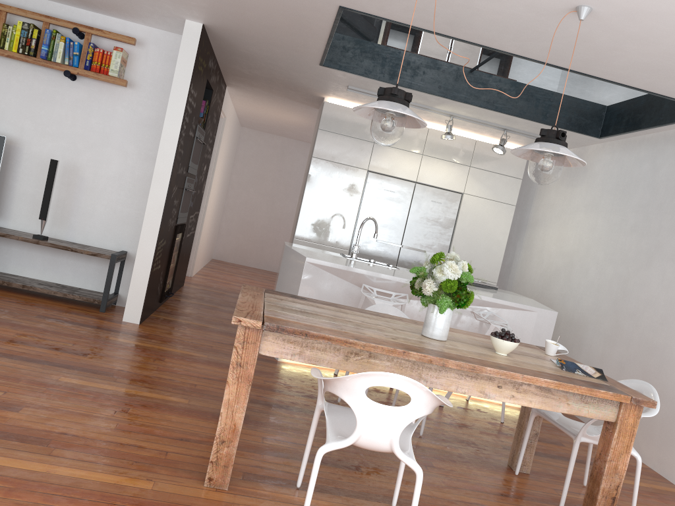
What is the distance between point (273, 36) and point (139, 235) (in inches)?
84.0

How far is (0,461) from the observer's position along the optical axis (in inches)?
89.1

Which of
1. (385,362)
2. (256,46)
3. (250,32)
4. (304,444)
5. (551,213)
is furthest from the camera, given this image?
(551,213)

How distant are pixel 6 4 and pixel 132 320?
2937mm

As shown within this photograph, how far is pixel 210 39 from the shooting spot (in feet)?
16.9

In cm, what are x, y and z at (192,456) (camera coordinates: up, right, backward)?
(-93, -66, -268)

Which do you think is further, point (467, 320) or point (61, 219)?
point (61, 219)

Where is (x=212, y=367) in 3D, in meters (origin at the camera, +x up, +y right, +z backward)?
(-0.81, -0.88, -4.10)

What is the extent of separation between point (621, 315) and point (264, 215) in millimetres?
7286

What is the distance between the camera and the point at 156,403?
126 inches

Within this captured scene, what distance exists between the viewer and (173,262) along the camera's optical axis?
5876 millimetres

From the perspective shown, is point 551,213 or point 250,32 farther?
point 551,213

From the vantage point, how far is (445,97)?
5274 millimetres

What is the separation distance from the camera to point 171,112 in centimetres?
474

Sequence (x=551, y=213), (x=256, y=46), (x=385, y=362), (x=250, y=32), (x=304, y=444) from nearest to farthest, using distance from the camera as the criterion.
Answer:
(x=385, y=362) < (x=304, y=444) < (x=250, y=32) < (x=256, y=46) < (x=551, y=213)

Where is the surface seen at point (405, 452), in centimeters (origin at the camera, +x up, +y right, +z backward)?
(-77, 26, -225)

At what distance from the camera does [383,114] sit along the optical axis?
2.77 m

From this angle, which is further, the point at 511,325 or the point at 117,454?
the point at 511,325

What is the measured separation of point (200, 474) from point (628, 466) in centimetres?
303

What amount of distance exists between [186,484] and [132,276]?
273cm

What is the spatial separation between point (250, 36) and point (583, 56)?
2583mm

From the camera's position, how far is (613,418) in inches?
103

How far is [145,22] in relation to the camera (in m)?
5.08
